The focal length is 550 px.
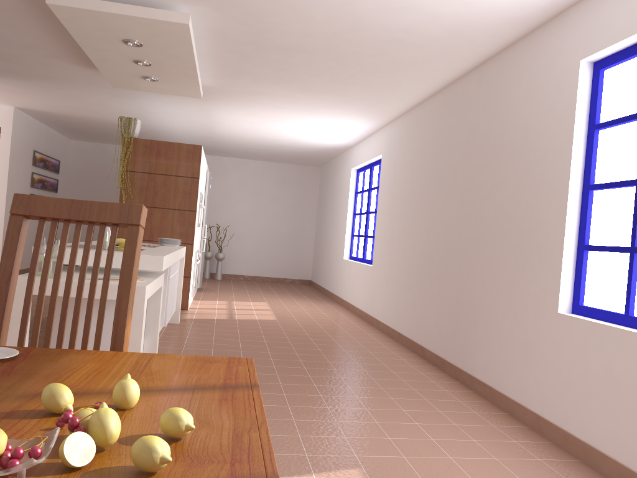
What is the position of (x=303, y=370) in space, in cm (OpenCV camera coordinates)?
(-11, 100, 418)

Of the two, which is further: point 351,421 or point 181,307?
point 181,307

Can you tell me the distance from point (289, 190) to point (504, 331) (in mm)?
8282

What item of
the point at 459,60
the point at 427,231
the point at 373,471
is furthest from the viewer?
the point at 427,231

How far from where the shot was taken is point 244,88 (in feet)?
18.9

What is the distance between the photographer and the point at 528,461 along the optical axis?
8.97ft

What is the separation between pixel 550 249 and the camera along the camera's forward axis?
128 inches

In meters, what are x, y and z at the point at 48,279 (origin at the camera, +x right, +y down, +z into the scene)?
(-1.54, 0.23, 3.15)

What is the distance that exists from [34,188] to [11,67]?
12.2ft

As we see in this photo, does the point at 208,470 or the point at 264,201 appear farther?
the point at 264,201

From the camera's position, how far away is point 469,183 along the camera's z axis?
4419 mm

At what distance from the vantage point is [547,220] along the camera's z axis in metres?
3.31

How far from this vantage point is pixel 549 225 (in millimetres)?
3276

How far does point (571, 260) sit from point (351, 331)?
132 inches

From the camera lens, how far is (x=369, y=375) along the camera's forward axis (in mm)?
4208

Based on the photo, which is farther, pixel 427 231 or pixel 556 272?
pixel 427 231

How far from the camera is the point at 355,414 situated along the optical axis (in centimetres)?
324

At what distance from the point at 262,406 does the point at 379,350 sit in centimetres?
448

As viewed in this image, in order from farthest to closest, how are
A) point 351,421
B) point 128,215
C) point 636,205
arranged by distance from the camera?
1. point 351,421
2. point 636,205
3. point 128,215

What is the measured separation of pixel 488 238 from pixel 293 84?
2.57 m

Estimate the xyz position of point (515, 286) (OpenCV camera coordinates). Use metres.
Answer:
(1.28, 0.31, 3.60)

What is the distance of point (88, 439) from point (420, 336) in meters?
4.76

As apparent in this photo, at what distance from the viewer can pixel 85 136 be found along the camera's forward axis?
1021 centimetres
